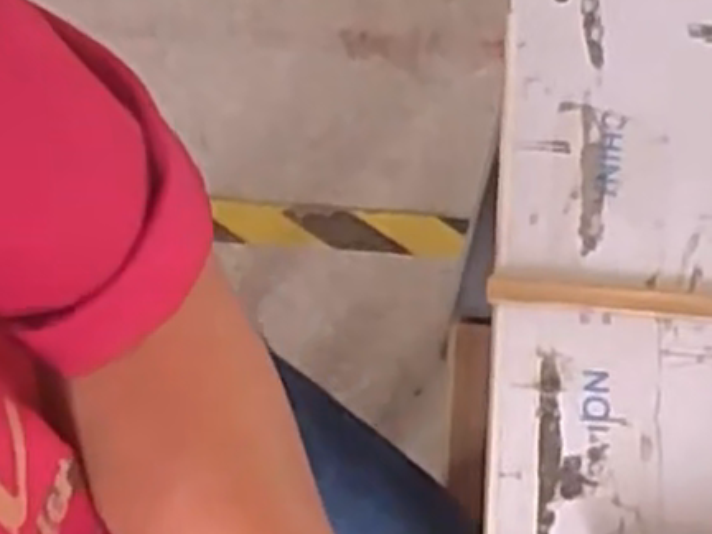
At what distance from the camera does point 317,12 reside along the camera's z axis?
1567mm

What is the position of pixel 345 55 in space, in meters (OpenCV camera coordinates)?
(-0.014, -0.276, 1.537)

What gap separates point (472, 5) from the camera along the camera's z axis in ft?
5.480

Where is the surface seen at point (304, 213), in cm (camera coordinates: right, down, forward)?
(-6.4, -6.6, 145.4)

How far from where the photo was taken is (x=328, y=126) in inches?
59.14

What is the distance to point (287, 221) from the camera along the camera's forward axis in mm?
1453

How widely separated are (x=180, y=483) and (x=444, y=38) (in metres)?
1.274

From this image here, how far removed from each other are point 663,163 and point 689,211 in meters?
0.029

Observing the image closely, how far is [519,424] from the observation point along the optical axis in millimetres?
568

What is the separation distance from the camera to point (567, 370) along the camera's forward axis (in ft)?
1.898

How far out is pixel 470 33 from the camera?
63.86 inches

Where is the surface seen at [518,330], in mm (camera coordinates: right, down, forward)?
(80, 31, 584)

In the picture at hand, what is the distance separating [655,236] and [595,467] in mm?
125

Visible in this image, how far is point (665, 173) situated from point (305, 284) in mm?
841

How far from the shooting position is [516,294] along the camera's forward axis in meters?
0.591

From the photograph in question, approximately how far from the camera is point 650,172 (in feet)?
2.029

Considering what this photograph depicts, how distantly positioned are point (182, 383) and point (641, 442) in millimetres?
272
